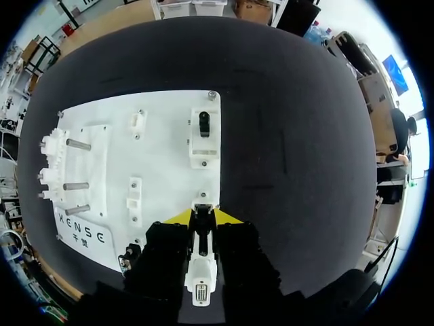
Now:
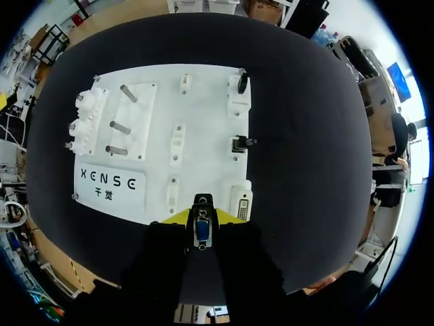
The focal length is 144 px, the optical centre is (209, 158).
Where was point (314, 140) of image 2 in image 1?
[311, 178]
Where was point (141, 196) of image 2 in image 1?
[111, 250]
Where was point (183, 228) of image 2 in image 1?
on the gripper
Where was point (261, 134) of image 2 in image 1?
[239, 183]
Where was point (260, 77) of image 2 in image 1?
[240, 99]
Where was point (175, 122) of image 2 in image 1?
[129, 177]
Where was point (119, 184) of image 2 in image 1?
[90, 235]
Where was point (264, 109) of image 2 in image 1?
[244, 147]
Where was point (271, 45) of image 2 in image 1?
[257, 51]
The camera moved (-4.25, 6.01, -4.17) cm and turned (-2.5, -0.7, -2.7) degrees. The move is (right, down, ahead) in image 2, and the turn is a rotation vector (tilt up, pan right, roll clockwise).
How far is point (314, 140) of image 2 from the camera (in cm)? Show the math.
In image 1: (311, 178)
Lens distortion: too large to triangulate
Depth: about 20.6 cm
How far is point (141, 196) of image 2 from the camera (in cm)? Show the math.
In image 1: (111, 250)
Lens distortion: too large to triangulate
Depth: about 17.9 cm
